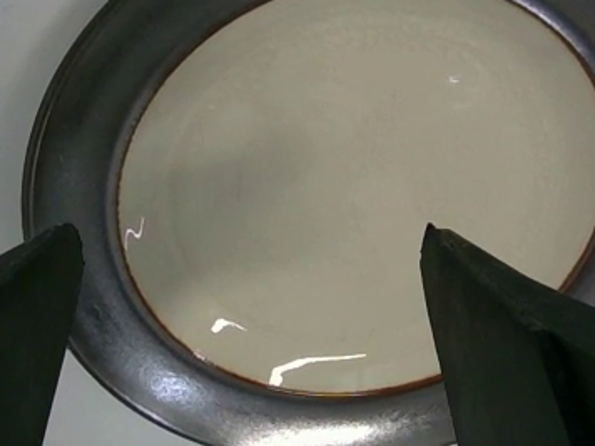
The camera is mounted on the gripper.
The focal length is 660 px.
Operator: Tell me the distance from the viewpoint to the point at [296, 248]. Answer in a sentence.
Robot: Its depth is about 23.7 centimeters.
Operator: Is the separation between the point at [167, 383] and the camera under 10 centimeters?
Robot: No
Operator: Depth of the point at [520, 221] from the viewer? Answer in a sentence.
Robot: The depth is 24.0 centimeters.
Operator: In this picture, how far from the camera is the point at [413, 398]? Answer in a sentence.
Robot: The camera is 27.2 centimeters from the point at [413, 398].
